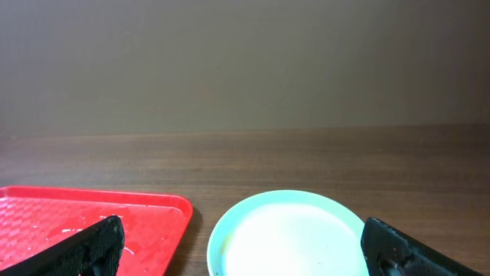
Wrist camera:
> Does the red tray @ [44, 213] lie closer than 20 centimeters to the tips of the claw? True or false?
false
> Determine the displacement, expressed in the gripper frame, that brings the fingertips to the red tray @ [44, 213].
left: 31.9 centimeters, then down: 20.4 centimeters, then forward: 23.4 centimeters
